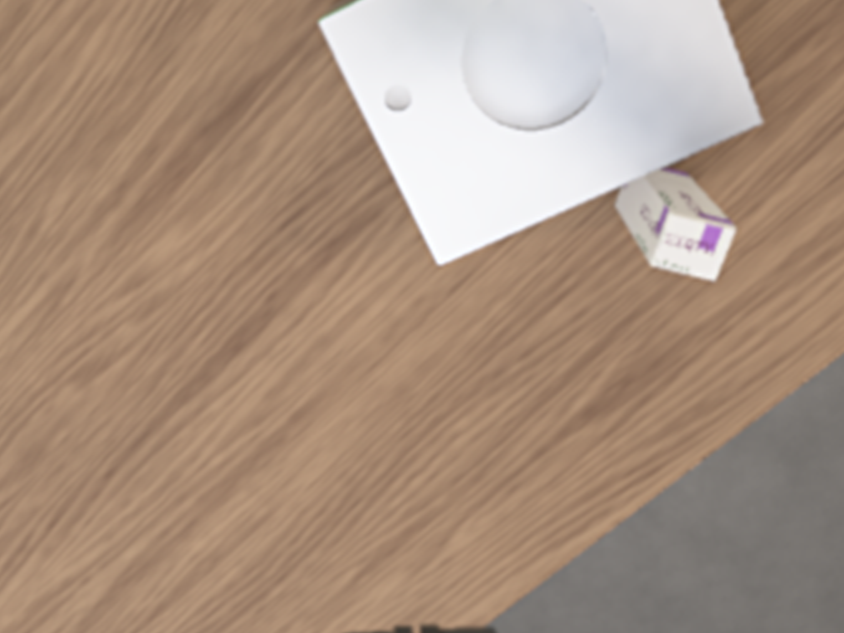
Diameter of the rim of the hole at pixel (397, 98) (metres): 0.009
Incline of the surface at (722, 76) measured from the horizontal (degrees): 0
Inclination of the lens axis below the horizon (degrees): 67
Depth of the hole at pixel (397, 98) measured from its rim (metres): 0.005
